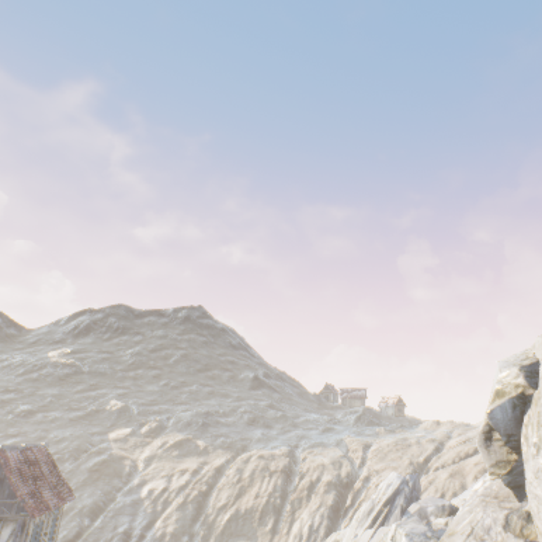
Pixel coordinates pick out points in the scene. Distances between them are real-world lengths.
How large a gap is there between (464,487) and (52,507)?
39248 mm

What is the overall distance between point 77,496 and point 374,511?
3504 centimetres

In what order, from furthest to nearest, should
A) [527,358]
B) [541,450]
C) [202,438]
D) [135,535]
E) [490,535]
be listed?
1. [202,438]
2. [135,535]
3. [527,358]
4. [490,535]
5. [541,450]

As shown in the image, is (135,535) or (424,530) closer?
(424,530)

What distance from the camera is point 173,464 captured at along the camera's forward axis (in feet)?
221

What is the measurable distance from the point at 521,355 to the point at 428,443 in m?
38.4

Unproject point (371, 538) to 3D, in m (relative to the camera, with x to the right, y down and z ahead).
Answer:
(8.75, 21.88, 38.98)

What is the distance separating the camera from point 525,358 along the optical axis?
3195cm

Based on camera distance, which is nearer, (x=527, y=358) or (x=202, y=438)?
(x=527, y=358)

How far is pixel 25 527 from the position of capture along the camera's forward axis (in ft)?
82.3

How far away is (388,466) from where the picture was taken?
59.2m

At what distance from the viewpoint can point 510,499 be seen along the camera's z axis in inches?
1191

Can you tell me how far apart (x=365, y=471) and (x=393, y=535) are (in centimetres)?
2625

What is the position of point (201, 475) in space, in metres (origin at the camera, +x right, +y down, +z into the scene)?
(-8.14, 25.88, 63.11)

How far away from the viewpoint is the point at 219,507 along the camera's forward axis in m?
55.6

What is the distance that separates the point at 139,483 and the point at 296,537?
22088 millimetres

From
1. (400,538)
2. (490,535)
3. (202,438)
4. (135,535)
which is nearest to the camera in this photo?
(490,535)

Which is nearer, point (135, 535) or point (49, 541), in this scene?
point (49, 541)

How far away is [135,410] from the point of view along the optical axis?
86.6m

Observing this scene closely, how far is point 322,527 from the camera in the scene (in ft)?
162

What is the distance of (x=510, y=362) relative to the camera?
32901mm

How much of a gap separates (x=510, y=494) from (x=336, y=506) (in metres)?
26.6

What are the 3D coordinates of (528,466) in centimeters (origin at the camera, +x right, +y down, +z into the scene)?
(1576, 1174, 2663)
